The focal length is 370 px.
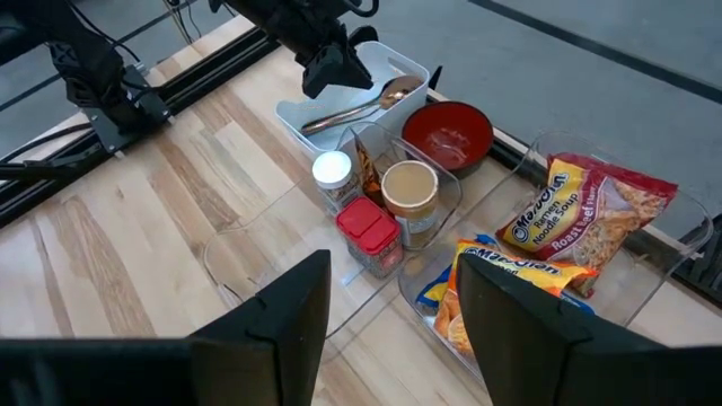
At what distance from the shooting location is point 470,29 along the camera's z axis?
2.03 meters

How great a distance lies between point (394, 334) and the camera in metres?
0.42

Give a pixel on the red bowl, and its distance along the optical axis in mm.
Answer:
(448, 134), 503 mm

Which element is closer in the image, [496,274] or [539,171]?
[496,274]

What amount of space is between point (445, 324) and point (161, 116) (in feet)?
1.95

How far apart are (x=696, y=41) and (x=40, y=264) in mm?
2511

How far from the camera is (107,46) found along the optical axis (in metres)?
0.56

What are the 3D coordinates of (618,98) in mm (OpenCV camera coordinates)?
(1140, -468, 1611)

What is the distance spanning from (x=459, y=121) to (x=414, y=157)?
10.2 cm

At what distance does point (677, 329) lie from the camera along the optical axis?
373mm

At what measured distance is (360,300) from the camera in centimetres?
44.5

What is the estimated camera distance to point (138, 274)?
51.5cm

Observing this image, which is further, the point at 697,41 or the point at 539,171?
the point at 697,41

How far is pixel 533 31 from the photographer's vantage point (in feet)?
6.38

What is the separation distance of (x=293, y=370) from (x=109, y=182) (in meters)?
0.69

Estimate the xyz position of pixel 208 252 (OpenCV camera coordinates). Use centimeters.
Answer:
(-21.5, 6.7, 51.6)

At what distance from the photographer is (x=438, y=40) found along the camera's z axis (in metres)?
2.02

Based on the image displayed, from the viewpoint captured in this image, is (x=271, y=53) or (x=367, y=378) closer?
(x=367, y=378)
